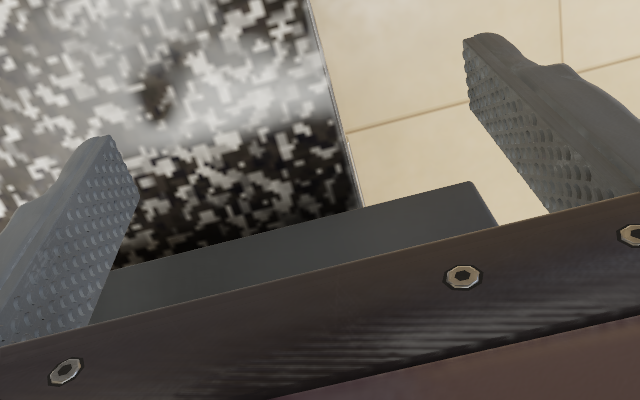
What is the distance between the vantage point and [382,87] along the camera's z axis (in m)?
1.146

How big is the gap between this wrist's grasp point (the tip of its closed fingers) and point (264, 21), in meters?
0.041

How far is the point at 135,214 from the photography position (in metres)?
0.234

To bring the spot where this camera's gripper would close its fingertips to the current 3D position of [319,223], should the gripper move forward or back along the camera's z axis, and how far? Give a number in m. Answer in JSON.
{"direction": "forward", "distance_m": 0.022}

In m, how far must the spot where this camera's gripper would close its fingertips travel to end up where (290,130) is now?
0.036

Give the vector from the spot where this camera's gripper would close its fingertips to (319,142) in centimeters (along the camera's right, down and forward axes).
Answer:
(0.8, 0.3, 3.9)

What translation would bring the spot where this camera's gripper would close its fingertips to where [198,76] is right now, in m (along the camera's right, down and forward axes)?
(-0.035, -0.019, 0.024)

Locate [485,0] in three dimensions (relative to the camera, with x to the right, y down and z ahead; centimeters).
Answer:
(30.5, -36.8, 107.3)

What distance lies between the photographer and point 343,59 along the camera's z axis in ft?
3.652

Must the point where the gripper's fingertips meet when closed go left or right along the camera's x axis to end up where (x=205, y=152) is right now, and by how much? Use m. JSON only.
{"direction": "left", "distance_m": 0.035}

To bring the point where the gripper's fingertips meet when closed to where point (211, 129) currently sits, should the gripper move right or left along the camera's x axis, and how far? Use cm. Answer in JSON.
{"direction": "left", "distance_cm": 3.2}

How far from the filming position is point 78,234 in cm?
14.7

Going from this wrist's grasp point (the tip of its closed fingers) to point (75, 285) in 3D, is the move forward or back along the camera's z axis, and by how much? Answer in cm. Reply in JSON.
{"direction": "back", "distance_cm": 4.5}

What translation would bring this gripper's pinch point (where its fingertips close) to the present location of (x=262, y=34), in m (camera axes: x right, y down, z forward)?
(-0.011, -0.033, 0.018)

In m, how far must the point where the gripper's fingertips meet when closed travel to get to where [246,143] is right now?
0.043

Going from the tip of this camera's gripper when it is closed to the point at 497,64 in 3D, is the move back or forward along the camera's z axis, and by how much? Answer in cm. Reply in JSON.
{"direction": "back", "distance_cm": 3.4}

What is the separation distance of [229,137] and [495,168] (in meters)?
1.111

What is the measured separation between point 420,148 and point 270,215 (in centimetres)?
101.2

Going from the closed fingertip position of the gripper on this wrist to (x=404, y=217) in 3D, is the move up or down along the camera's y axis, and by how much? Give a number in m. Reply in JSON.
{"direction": "down", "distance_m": 0.031}

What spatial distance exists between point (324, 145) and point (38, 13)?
0.108 meters
